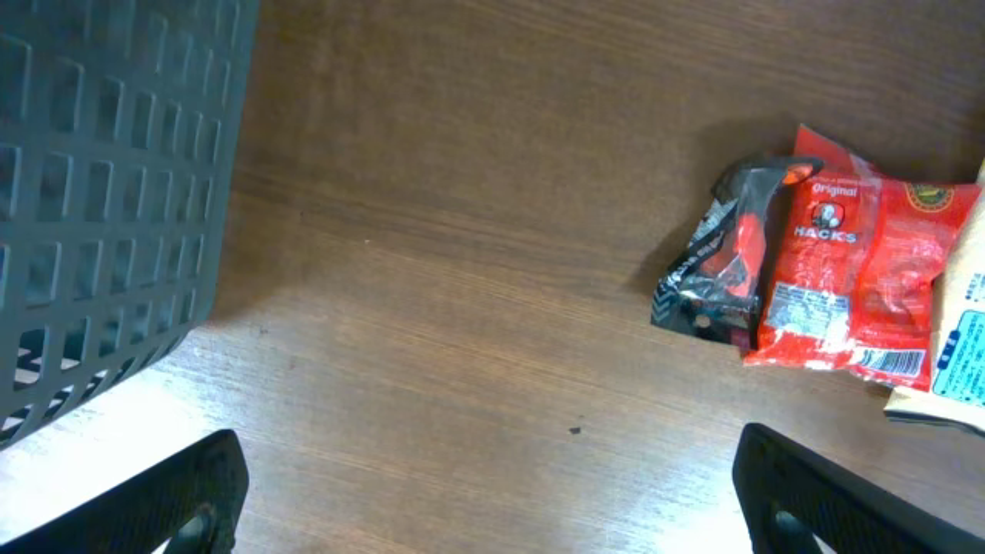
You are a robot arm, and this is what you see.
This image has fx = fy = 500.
For a straight-on approach to the grey basket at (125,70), shift the end effector 16.7 centimeters left and 5.8 centimeters up.
The camera is separated from the grey basket by 22.4 centimeters.
